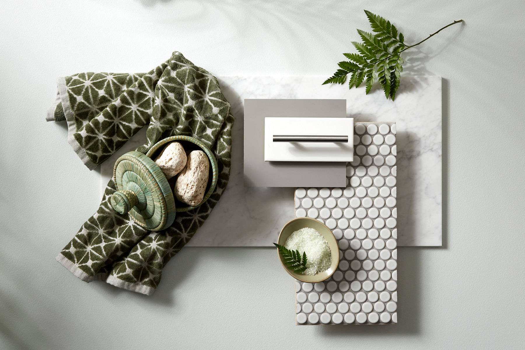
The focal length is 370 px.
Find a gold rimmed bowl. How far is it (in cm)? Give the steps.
Location: (326, 236)
Endpoints: (295, 218), (327, 278)
Apparent size = √((327 − 295)² + (278 − 218)²) = 68 px
True size ≈ 12.0 cm
Distance = focal length × true size / apparent size = 370 × 12.0 / 68 = 65.3 cm
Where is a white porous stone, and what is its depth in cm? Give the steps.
Location: (192, 179)
Endpoints: (186, 203), (201, 150)
Apparent size = √((201 − 186)² + (203 − 150)²) = 55 px
True size ≈ 9.0 cm
Distance = focal length × true size / apparent size = 370 × 9.0 / 55 = 60.5 cm
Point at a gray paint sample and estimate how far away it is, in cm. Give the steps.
Location: (288, 169)
Endpoints: (244, 106), (344, 187)
Apparent size = √((344 − 244)² + (187 − 106)²) = 129 px
True size ≈ 23.5 cm
Distance = focal length × true size / apparent size = 370 × 23.5 / 129 = 67.4 cm
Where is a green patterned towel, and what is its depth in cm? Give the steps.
Location: (108, 131)
Endpoints: (115, 284), (176, 51)
Apparent size = √((176 − 115)² + (284 − 51)²) = 241 px
True size ≈ 44.0 cm
Distance = focal length × true size / apparent size = 370 × 44.0 / 241 = 67.6 cm
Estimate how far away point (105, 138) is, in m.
0.683
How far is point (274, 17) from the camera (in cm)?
72.1
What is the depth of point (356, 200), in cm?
69.1
